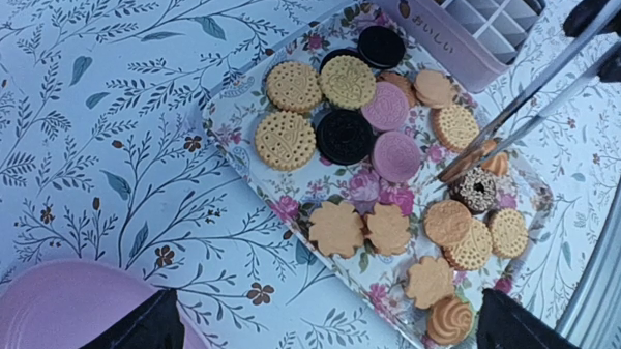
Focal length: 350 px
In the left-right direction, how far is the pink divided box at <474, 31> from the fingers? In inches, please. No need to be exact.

Right by 6 inches

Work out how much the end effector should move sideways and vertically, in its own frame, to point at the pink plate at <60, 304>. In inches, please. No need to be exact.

Left by 8 inches / down by 4 inches

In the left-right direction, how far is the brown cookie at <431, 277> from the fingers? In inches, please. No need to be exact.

Right by 3 inches

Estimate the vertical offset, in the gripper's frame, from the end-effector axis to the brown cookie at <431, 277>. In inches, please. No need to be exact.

Down by 5 inches

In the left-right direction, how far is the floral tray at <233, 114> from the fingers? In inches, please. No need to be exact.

Left by 3 inches

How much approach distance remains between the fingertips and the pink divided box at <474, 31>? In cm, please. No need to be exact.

28 centimetres

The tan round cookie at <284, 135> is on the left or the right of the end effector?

Left

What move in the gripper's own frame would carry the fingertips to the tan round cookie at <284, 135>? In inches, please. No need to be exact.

Left by 1 inch, down by 1 inch, forward by 7 inches

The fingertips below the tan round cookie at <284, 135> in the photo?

Yes

